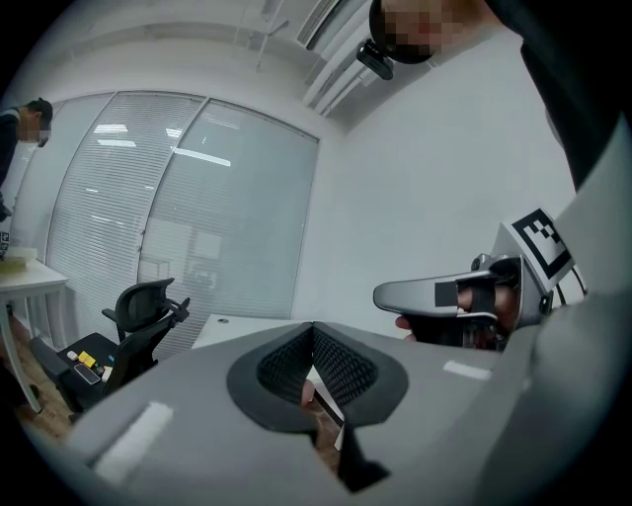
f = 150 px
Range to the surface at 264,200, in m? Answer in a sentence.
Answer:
Along the camera's viewing axis, the surface at 264,200 is 1.007 m out.
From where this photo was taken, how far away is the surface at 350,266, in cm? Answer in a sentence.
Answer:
Along the camera's viewing axis, the surface at 350,266 is 105.4 cm out.
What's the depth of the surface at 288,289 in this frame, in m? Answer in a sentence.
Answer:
The range from the camera to the surface at 288,289 is 1.078 m.
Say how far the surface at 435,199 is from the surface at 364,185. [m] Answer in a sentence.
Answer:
The distance separating the surface at 435,199 and the surface at 364,185 is roughly 0.559 m.
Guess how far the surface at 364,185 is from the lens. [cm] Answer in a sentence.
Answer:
From the lens, the surface at 364,185 is about 106.9 cm away.
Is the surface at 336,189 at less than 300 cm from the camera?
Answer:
Yes
